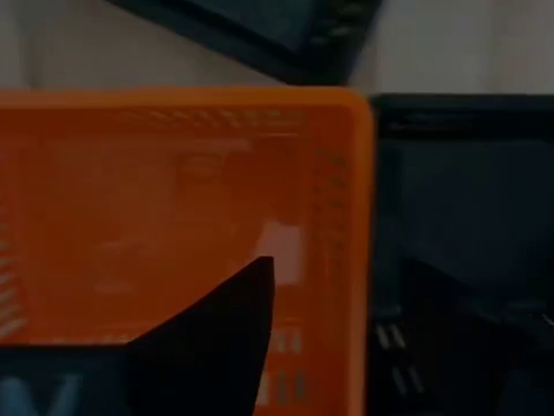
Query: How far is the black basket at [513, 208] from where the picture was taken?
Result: Maybe 17.2 cm.
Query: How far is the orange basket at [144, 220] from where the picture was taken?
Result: Maybe 16.5 cm.
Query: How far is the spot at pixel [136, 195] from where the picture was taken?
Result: Maybe 16.2 cm.
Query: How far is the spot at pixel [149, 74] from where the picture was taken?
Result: Maybe 16.0 cm.
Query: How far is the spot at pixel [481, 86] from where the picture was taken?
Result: Maybe 16.0 cm.
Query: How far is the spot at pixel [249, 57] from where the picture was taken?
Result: Maybe 15.7 cm.
